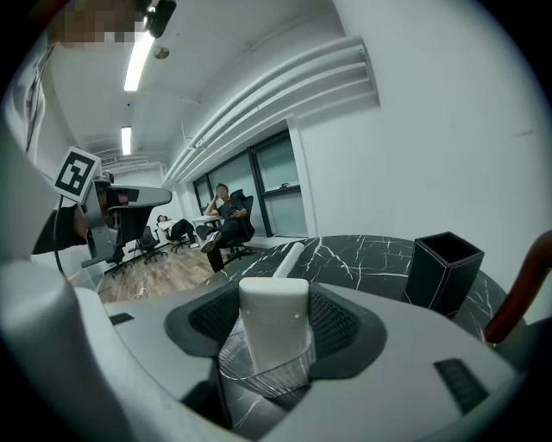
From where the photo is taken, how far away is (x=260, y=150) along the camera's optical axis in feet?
6.665

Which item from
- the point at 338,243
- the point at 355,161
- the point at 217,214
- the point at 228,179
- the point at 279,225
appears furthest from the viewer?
the point at 228,179

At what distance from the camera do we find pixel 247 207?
1.878 m

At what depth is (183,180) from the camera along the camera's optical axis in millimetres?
3334

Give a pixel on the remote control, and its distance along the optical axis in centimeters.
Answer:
(273, 318), 8.4 centimeters

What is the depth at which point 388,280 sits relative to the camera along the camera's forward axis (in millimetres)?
221

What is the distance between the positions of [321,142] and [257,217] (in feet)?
5.682

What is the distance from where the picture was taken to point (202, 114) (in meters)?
1.950

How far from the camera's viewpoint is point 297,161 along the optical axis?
1459mm

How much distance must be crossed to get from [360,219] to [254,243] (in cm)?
176.0

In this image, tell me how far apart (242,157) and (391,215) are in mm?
2405

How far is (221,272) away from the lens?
0.429 metres

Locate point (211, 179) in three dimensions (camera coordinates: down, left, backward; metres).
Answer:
(-1.033, 1.599, -3.034)

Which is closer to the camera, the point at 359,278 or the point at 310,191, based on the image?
the point at 359,278

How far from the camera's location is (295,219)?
2120 mm

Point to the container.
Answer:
[436,280]

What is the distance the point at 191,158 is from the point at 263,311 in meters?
3.023

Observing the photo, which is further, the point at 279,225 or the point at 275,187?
the point at 279,225

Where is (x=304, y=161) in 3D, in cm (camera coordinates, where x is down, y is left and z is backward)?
(-68.1, -34.7, -141.0)
